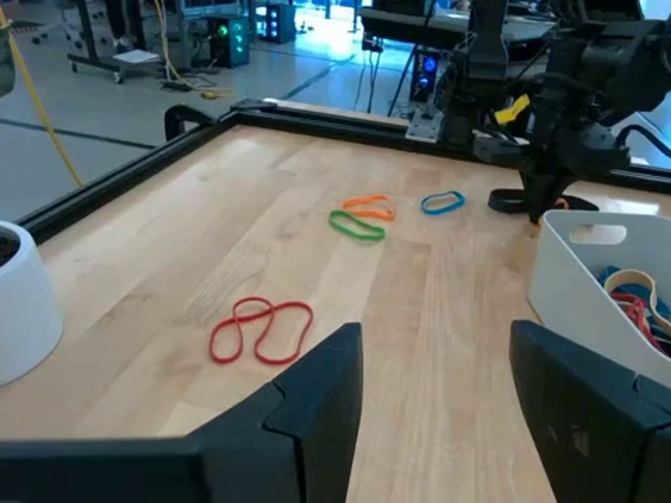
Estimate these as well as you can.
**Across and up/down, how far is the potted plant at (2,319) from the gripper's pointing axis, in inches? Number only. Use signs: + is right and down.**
[-9, 3]

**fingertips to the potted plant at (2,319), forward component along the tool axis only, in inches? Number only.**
5

